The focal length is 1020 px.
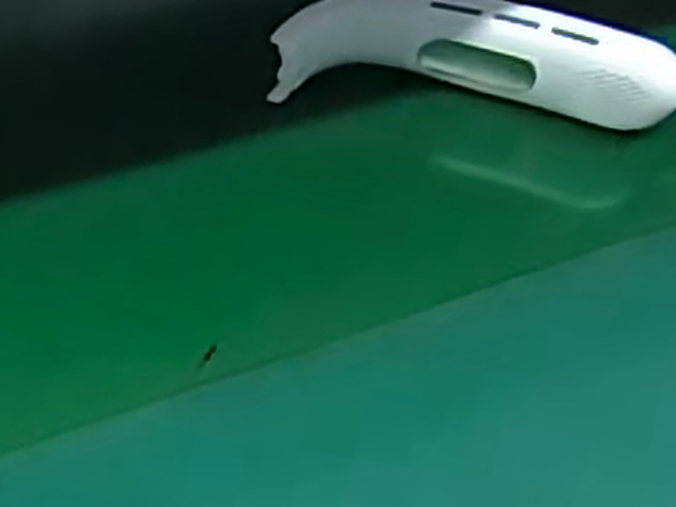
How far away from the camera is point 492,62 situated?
0.535 meters

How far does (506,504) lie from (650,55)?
35.2cm

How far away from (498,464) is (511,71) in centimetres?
31.7

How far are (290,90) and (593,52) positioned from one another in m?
0.147

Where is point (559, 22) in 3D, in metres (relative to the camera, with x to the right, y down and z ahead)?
(0.105, -0.110, 0.522)

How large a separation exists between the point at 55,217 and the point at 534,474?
40.8 centimetres

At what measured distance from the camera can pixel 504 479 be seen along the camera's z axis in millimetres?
738

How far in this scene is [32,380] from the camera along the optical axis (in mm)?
484

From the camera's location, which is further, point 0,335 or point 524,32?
point 524,32

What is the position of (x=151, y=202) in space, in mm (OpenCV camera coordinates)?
(-94, -26, 512)

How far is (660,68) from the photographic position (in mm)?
520

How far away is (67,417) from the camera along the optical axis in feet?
1.629

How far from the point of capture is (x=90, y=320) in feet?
1.652

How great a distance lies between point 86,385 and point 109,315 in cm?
3.7

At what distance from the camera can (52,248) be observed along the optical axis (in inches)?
19.25

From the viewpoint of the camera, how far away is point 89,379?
0.503 m

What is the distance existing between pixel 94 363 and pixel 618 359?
359 mm

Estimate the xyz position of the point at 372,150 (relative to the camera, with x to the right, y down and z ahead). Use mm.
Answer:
(17, -53, 547)

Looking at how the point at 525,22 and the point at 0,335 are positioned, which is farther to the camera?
the point at 525,22

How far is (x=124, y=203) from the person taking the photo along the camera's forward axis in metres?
0.507
